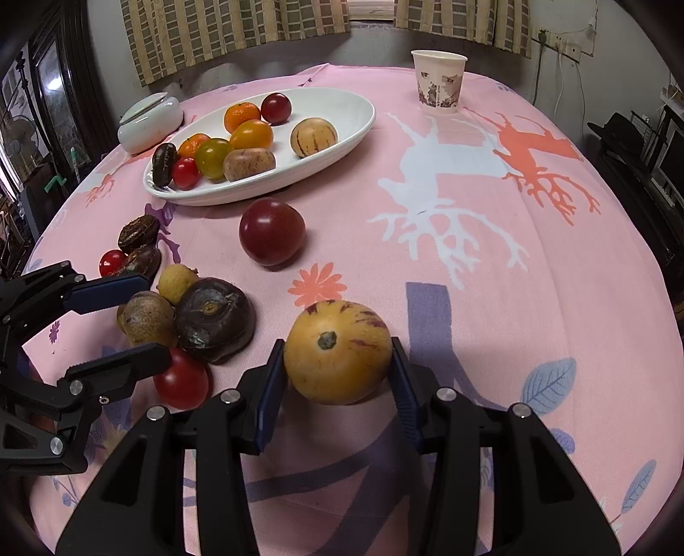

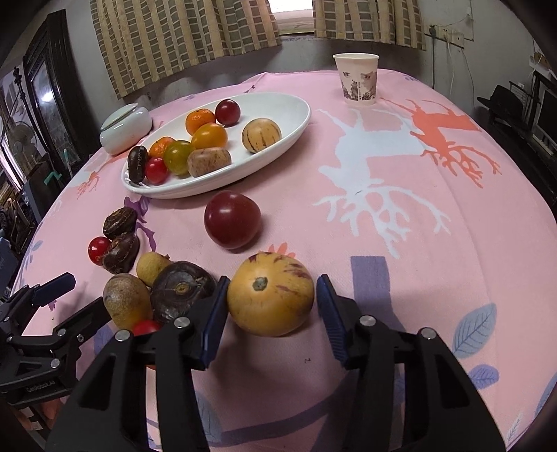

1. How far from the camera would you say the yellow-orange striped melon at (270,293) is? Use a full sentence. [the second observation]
The picture puts the yellow-orange striped melon at (270,293) at a depth of 9.7 cm.
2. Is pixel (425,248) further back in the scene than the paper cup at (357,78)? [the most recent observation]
no
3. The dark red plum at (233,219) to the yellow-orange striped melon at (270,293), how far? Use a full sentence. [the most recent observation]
Between the dark red plum at (233,219) and the yellow-orange striped melon at (270,293), the distance is 5.8 cm.
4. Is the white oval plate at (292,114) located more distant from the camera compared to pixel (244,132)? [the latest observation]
yes
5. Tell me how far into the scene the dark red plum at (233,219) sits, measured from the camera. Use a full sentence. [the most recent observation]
Looking through the camera, the dark red plum at (233,219) is about 13.4 cm away.
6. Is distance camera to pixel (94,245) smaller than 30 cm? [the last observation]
yes
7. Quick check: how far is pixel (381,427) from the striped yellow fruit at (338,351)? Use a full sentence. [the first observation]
Taking depth into account, pixel (381,427) and the striped yellow fruit at (338,351) are 4.5 cm apart.
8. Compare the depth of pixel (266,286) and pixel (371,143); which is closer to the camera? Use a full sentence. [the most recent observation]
For pixel (266,286) versus pixel (371,143), closer to the camera is pixel (266,286).
